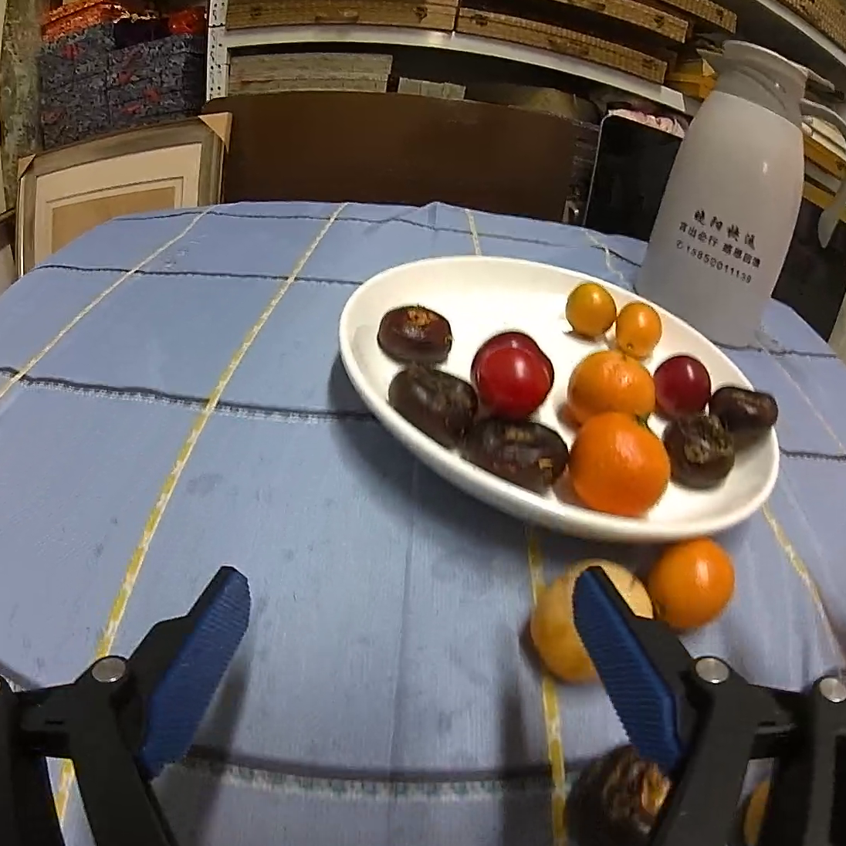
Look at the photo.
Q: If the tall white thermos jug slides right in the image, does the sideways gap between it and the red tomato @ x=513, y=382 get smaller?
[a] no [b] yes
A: [a] no
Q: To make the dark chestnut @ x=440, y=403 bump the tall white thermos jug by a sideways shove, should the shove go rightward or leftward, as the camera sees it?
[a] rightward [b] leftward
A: [a] rightward
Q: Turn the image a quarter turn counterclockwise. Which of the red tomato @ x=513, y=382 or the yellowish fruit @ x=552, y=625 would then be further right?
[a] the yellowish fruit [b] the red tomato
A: [a] the yellowish fruit
